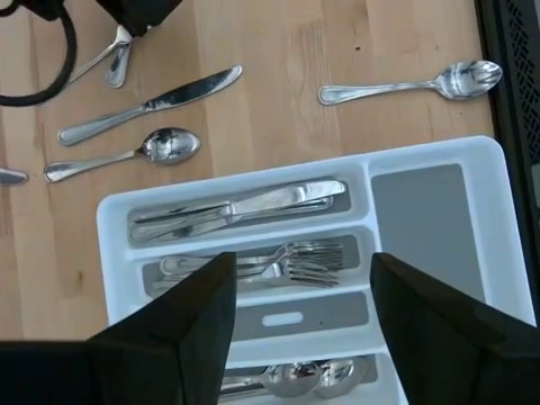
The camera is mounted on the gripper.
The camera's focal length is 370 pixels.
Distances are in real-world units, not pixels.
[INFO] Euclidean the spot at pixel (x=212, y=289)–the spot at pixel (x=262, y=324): 32.0 cm.
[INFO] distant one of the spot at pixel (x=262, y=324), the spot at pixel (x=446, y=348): The spot at pixel (x=262, y=324).
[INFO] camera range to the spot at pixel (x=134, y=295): 38.3 cm.
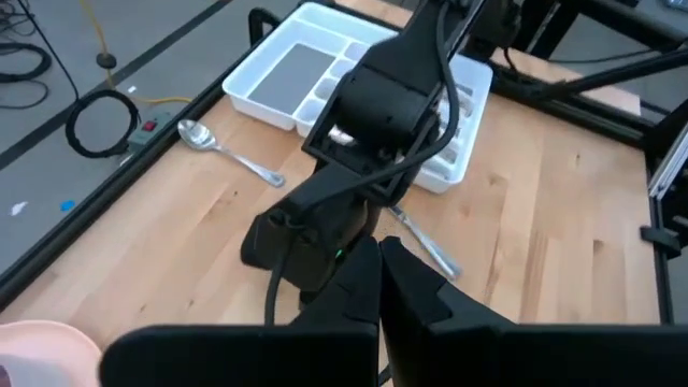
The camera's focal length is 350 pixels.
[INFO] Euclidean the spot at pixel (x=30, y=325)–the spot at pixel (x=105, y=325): 6.5 cm.
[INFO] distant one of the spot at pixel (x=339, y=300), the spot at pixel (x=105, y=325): The spot at pixel (x=105, y=325).
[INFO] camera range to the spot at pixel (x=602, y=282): 48.3 cm.
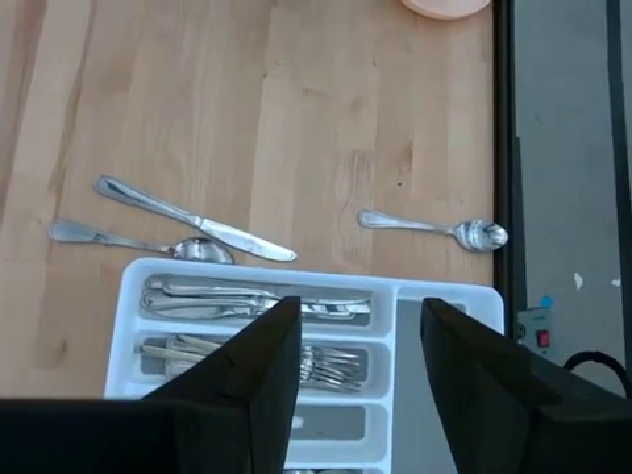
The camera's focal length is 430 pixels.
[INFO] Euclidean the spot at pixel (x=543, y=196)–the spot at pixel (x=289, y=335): 176.5 cm.
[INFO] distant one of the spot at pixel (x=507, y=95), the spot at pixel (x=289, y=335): The spot at pixel (x=507, y=95).
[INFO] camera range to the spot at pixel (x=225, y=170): 46.6 cm.
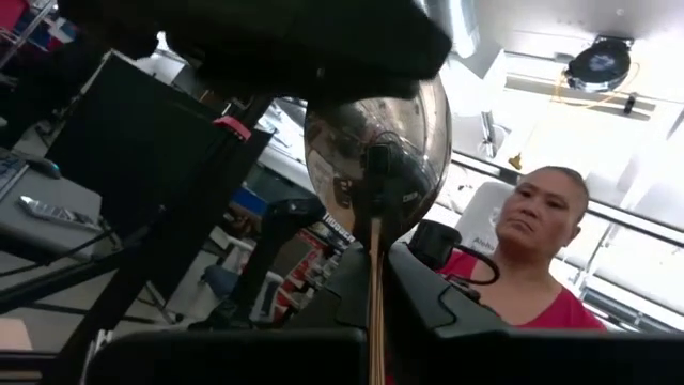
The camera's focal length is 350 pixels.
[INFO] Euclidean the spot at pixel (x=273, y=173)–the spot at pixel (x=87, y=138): 225.6 cm.
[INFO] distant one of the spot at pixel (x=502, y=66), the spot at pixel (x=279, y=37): The spot at pixel (x=502, y=66).
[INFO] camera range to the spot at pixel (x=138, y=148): 357.2 cm.
